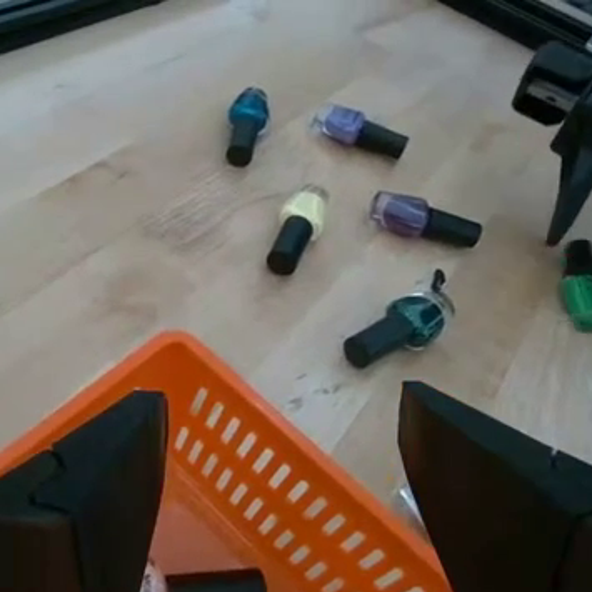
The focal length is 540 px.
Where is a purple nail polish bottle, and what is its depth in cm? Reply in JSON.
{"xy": [402, 214], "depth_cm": 30.4}
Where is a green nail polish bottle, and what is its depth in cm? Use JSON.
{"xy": [584, 289], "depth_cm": 29.6}
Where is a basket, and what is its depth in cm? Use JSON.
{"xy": [265, 509], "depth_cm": 18.1}
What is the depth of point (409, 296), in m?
0.285
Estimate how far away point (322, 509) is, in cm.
16.3
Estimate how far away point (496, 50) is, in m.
0.506
